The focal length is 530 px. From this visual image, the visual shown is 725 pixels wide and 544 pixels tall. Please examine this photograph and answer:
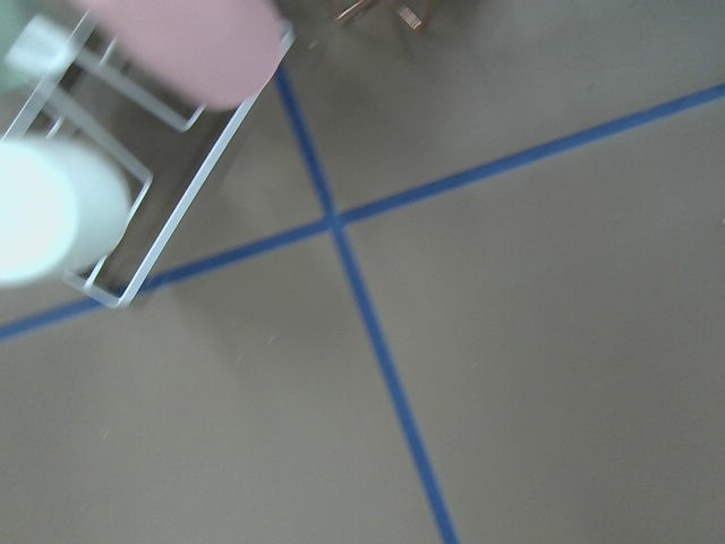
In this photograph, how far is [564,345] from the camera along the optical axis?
359 mm

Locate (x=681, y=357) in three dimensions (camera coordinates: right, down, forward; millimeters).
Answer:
(217, 57, 358)

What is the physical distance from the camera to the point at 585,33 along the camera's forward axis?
14.69 inches

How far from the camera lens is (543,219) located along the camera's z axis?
0.364 meters

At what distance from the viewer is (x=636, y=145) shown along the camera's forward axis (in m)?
0.368

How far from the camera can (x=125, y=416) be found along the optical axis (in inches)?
14.01

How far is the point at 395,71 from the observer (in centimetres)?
37.1

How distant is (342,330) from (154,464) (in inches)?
6.10

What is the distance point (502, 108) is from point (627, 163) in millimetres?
95

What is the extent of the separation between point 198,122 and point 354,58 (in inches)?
4.64

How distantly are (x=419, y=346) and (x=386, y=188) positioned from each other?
111 millimetres

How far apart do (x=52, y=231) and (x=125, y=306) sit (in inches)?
6.18

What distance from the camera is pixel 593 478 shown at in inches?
13.88

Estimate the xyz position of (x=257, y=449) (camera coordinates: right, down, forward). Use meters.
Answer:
(-0.071, 0.118, 0.354)

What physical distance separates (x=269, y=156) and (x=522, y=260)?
0.190m

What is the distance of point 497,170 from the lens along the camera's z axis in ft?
1.201

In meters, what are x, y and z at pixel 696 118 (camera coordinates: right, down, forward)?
(0.235, -0.110, 0.369)

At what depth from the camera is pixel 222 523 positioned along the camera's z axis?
35.1cm
